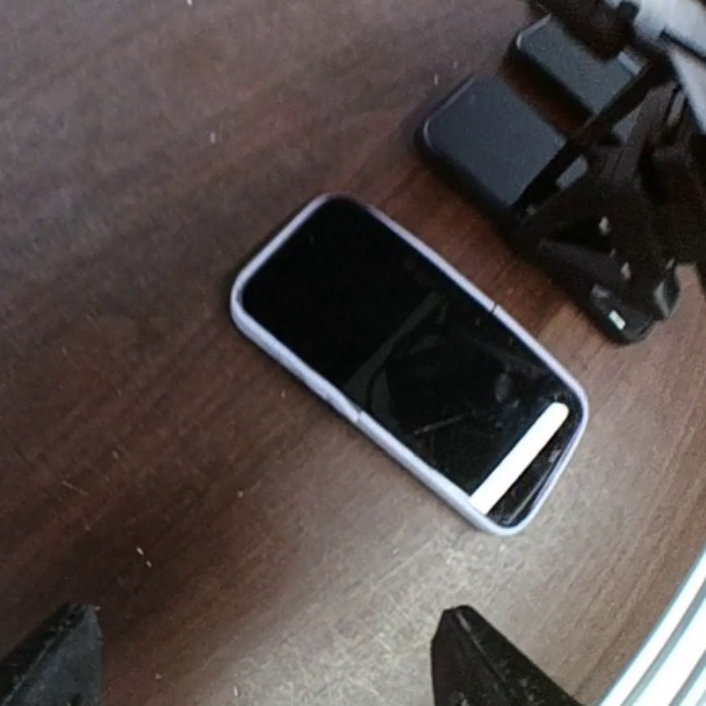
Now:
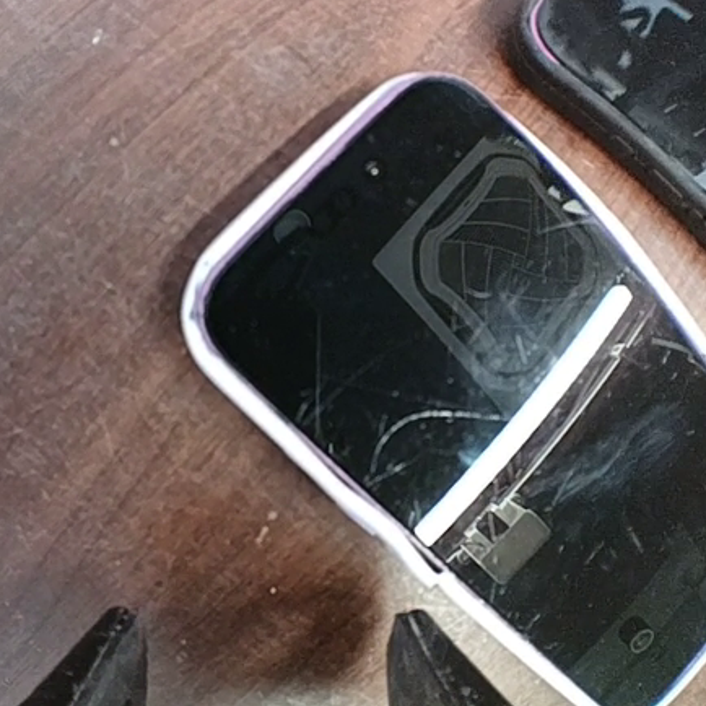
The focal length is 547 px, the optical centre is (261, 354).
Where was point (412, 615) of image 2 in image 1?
on the gripper
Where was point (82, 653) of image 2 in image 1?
on the gripper
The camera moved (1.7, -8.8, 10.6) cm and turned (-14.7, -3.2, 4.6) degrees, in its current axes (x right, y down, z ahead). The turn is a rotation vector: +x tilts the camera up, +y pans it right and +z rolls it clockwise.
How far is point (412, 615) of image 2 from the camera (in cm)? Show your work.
In image 1: it moves with the camera, so can't triangulate
Estimated depth: about 8.7 cm
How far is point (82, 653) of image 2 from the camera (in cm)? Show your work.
In image 1: it moves with the camera, so can't triangulate
Estimated depth: about 7.3 cm
